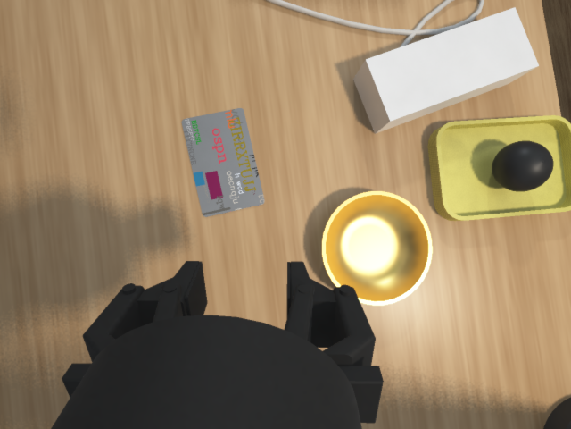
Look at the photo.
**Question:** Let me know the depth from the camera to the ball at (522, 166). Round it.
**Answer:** 11 inches

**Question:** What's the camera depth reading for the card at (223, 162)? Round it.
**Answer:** 11 inches

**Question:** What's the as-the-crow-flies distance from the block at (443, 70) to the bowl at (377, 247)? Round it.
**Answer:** 6 inches

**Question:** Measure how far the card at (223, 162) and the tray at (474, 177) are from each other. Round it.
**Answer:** 9 inches

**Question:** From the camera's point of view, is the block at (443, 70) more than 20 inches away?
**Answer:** No

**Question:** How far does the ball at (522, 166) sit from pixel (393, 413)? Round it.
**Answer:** 9 inches

